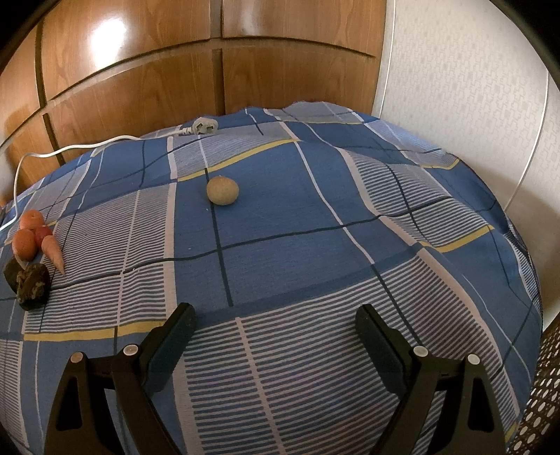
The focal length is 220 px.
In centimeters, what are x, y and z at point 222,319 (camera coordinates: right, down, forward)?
(-2.9, 4.1, 11.1)

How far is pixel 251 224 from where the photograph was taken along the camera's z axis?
0.532 ft

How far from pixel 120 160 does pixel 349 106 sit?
0.504 meters

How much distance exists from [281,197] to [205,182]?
80mm

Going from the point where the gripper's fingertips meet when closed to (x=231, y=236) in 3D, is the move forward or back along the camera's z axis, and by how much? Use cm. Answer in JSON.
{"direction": "forward", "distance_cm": 2.4}

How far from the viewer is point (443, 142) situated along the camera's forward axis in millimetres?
304

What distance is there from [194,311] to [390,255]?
13.5 cm

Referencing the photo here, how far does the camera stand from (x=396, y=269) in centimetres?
13.2

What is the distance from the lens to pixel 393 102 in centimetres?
38.6

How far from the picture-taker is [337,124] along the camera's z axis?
337 millimetres

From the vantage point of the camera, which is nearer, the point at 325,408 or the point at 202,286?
the point at 325,408

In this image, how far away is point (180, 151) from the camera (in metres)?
0.215

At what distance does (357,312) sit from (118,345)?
0.459 feet

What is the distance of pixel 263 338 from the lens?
0.344 feet

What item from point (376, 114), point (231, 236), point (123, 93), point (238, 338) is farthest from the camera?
point (376, 114)

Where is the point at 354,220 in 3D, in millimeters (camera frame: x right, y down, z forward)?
(66, -20, 170)

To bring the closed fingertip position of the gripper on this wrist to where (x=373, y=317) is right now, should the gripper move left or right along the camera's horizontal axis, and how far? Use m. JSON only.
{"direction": "right", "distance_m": 0.046}

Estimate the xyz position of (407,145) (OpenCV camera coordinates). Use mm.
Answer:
(243, -181, 309)

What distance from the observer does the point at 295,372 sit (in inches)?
3.66

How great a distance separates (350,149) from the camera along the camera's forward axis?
266mm

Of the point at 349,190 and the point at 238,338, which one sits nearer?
the point at 238,338

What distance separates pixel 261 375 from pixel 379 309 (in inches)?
3.12

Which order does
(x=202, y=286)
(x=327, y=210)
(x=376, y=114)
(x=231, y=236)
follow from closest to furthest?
1. (x=202, y=286)
2. (x=231, y=236)
3. (x=327, y=210)
4. (x=376, y=114)

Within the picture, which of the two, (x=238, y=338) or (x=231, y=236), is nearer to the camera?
(x=238, y=338)

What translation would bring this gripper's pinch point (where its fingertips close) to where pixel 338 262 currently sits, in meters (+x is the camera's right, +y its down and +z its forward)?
(0.041, -0.024, 0.011)

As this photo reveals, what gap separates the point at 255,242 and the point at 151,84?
1.266 ft

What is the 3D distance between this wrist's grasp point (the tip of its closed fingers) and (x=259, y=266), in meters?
0.026
